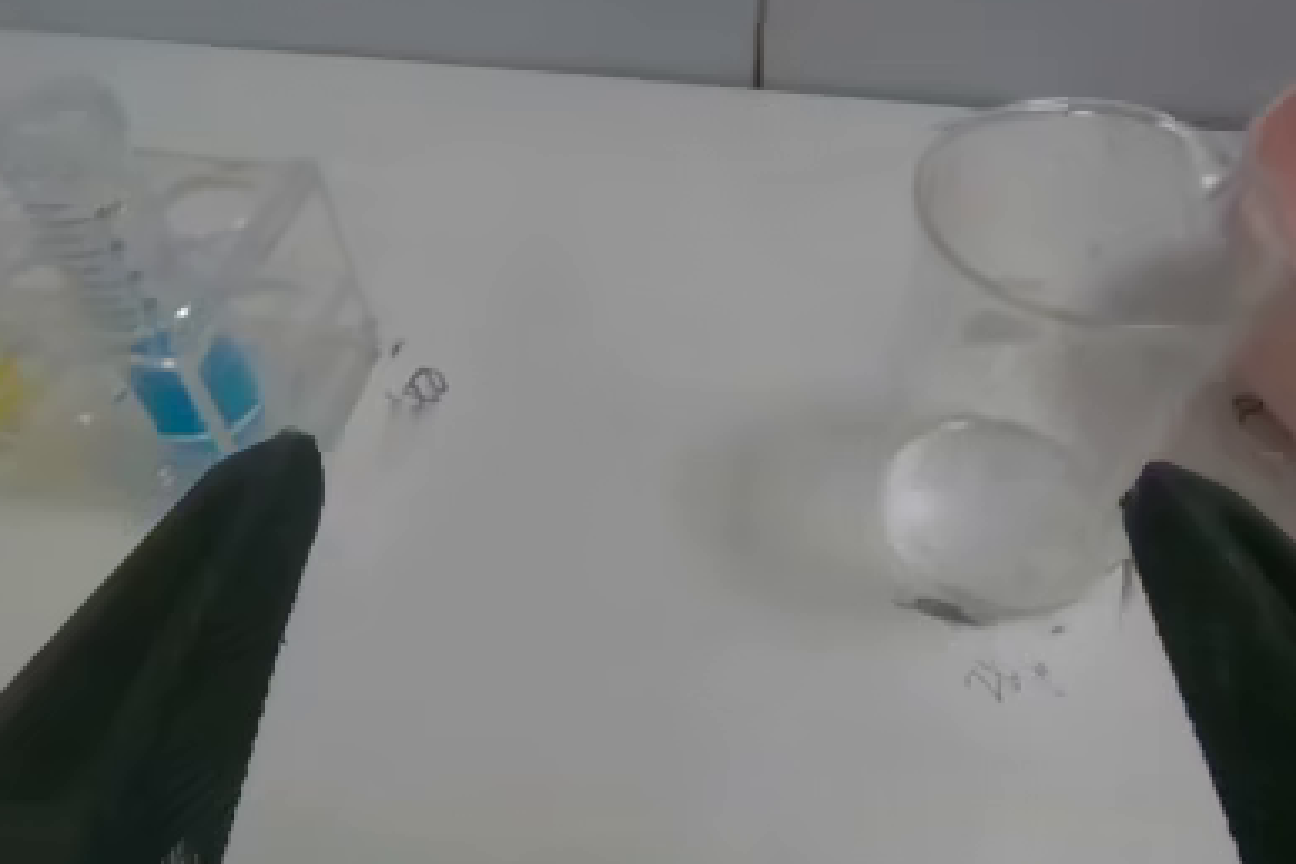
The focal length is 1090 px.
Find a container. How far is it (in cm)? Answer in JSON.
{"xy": [1049, 336], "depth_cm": 22.6}
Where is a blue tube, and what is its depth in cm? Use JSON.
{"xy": [165, 316], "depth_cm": 26.9}
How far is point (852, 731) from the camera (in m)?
0.271
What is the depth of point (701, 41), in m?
0.440
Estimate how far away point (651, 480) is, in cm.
32.2
